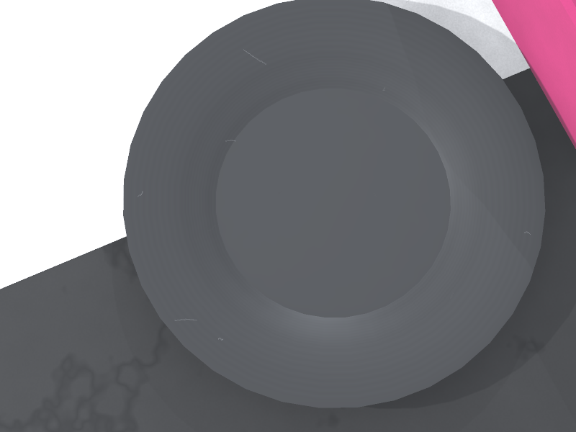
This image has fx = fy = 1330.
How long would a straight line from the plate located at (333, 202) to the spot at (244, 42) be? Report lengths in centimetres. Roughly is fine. 8 cm.
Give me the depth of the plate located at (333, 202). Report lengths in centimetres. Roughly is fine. 58 cm.
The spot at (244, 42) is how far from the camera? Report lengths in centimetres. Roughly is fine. 59 cm.
